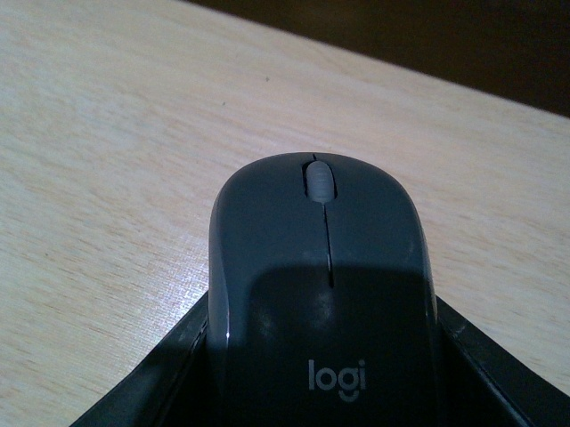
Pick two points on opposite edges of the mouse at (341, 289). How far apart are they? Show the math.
Real size ≈ 5.1 cm
Opposite edges: (208, 289), (433, 289)
Size in pixels = 433 - 208 = 225 px
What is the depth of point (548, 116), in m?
0.144
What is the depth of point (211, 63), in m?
0.146
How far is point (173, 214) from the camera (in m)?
0.119
